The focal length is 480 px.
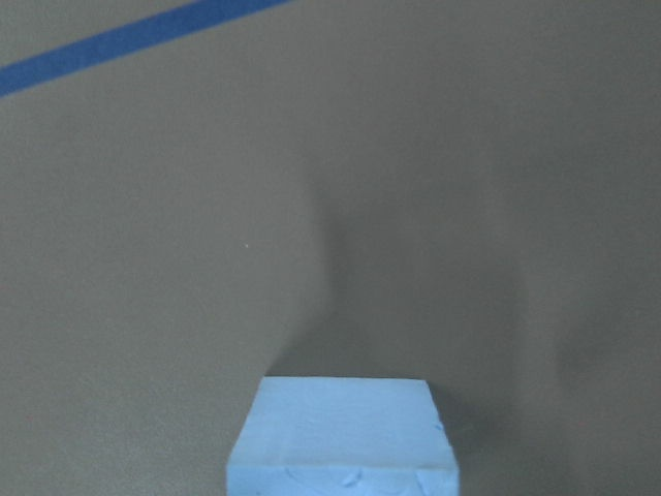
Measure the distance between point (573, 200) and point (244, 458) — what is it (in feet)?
0.457

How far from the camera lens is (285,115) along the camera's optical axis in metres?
0.173

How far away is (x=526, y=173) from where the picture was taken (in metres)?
0.171

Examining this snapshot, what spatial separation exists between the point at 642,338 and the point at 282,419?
136 millimetres

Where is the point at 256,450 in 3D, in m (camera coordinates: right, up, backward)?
(-0.019, -0.052, -0.126)

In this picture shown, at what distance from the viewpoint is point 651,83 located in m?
0.165

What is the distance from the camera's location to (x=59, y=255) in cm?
18.4

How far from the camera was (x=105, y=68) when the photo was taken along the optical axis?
0.173 meters

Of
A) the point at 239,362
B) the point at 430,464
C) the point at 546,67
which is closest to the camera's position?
the point at 430,464

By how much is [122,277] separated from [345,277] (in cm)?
8.6

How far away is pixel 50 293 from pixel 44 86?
78 millimetres

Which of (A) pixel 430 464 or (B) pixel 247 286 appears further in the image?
(B) pixel 247 286

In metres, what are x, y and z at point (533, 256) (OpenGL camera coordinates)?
(0.074, -0.002, -0.175)

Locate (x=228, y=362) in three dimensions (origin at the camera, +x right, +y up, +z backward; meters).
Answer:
(-0.040, -0.044, -0.187)

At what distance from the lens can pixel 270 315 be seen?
183 millimetres

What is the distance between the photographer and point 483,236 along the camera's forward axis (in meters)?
0.175

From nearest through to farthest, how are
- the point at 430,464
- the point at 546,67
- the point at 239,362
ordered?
the point at 430,464 → the point at 546,67 → the point at 239,362

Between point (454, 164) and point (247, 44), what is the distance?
85mm

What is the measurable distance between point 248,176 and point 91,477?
141 millimetres

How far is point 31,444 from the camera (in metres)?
0.196

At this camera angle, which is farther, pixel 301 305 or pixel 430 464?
pixel 301 305

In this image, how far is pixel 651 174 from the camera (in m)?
0.169
